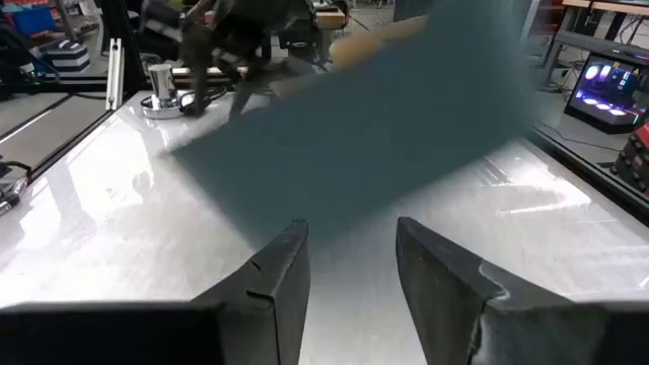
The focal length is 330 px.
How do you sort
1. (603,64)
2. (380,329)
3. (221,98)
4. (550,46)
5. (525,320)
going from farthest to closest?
(550,46), (603,64), (221,98), (380,329), (525,320)

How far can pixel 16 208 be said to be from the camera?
36.7cm

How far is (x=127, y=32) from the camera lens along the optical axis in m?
0.647

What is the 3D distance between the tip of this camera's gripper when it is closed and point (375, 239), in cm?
23.1

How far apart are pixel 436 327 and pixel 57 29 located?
4647 millimetres

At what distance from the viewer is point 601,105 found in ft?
8.089

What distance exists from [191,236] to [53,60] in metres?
3.644

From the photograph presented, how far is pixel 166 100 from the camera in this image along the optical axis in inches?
22.02

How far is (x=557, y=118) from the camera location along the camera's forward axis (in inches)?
102.95

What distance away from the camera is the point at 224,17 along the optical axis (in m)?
0.325

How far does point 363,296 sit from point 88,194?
13.58 inches

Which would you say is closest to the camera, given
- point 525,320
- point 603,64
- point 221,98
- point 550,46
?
point 525,320

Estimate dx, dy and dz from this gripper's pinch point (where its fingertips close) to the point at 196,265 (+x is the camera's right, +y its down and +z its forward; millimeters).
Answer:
(-130, 58, 196)

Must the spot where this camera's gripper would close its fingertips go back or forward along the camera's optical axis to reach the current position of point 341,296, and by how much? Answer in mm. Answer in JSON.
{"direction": "forward", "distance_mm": 168}

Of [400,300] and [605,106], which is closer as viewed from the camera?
[400,300]

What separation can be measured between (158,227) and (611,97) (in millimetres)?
3157

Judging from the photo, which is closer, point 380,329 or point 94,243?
point 380,329

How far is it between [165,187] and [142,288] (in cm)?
15.6

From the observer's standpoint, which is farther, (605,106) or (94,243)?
(605,106)

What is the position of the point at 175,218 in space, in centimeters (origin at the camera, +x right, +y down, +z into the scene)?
(-16.3, 3.9, 35.9)

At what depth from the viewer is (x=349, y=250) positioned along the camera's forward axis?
0.318 metres

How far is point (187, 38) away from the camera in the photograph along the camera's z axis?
1.071 feet

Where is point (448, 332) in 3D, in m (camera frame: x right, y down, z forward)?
(0.026, 0.032, 0.070)

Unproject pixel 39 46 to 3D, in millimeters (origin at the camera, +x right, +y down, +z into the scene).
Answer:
(-2626, -1251, 2995)

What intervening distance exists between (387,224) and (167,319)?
33.1 cm

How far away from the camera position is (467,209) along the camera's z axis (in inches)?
14.78

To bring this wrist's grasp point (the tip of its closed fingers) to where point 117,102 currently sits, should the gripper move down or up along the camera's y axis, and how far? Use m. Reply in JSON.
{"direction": "up", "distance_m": 0.168}
